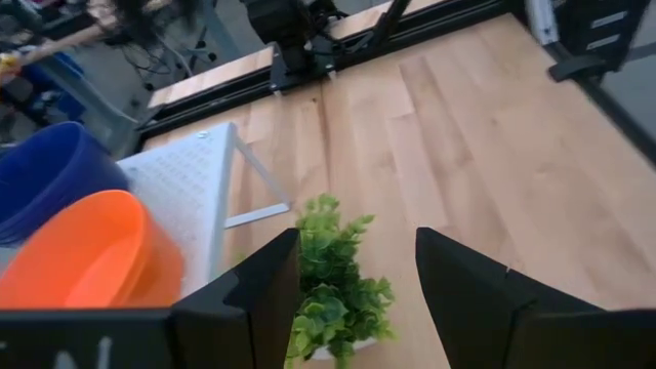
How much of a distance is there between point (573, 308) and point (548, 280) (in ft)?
0.988

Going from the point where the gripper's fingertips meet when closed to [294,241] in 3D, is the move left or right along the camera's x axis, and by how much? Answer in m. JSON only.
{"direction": "left", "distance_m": 0.020}

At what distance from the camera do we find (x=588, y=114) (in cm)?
39.3

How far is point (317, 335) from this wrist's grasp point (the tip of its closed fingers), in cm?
14.1

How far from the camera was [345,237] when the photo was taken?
23.6 centimetres

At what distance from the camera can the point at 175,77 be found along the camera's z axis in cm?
292.8

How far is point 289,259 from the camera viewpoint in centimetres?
8.6

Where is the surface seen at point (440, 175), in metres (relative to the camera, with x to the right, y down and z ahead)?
(0.135, -0.015, 0.409)

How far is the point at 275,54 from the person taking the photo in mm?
662

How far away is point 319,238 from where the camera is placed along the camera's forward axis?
22.1 cm

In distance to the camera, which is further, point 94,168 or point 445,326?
point 94,168

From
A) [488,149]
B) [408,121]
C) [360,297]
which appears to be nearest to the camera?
[360,297]

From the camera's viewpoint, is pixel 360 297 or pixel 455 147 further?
pixel 455 147

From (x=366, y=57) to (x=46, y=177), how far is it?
1.628 ft

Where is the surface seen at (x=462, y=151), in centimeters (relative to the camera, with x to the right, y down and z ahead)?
(16.7, -4.6, 41.9)

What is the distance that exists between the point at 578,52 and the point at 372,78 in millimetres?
292

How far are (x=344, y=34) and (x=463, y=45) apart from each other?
24.1 cm

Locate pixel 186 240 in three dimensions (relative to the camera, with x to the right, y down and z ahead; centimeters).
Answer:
(-11.4, 4.1, 26.1)

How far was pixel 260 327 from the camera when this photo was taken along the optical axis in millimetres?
65

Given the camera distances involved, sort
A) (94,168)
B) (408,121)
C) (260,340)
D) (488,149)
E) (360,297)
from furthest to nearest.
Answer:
(408,121) > (488,149) > (94,168) > (360,297) > (260,340)

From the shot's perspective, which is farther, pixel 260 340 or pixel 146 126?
pixel 146 126

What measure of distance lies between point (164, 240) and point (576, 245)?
359mm

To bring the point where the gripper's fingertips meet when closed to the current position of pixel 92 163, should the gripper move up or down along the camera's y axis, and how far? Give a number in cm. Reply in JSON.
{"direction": "up", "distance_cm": 4.0}

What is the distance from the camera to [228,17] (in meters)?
2.605

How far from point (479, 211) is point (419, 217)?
6.4 cm

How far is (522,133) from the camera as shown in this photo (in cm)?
40.7

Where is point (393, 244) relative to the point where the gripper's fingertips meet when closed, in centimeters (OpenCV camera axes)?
(6.0, 4.5, 26.5)
